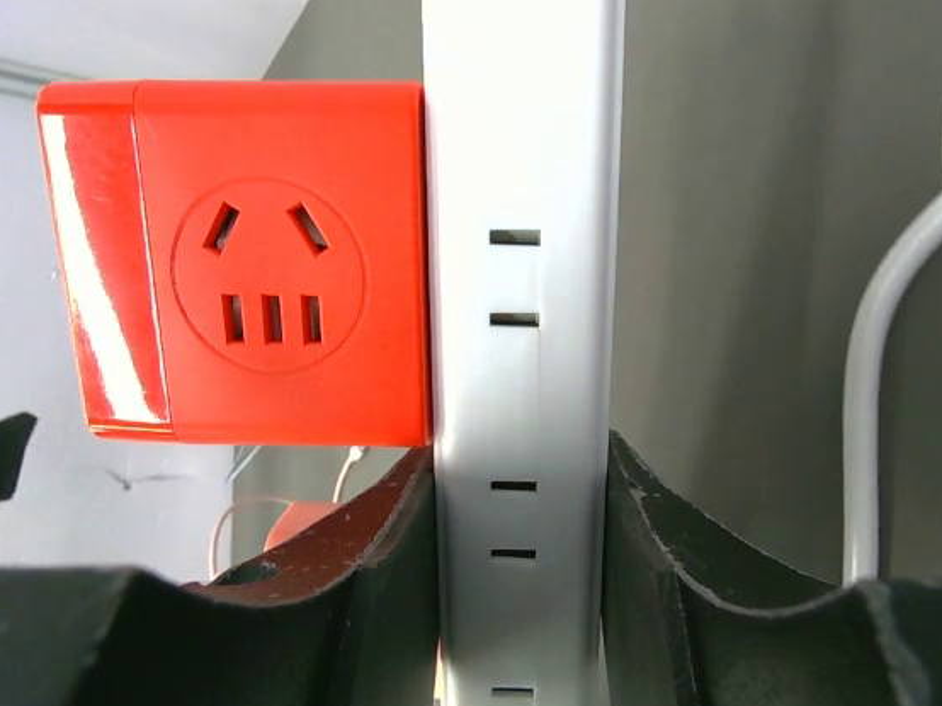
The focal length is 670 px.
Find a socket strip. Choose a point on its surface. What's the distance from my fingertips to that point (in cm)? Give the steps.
Where the fingertips would meet: pixel (523, 446), depth ≈ 14.9 cm
Socket strip: pixel (524, 19), depth ≈ 9.4 cm
Forward = object depth - fingertip depth = 9.4 - 14.9 = -5.5 cm
Right of the fingertips ≈ 0.1 cm
Down from the fingertips ≈ -6.8 cm
Straight-line distance = sqrt(forward^2 + right^2 + down^2) = sqrt((-5.5)^2 + 0.1^2 + (-6.8)^2) = 8.7 cm
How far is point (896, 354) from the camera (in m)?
0.151
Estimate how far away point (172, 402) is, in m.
0.111
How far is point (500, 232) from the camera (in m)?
0.102
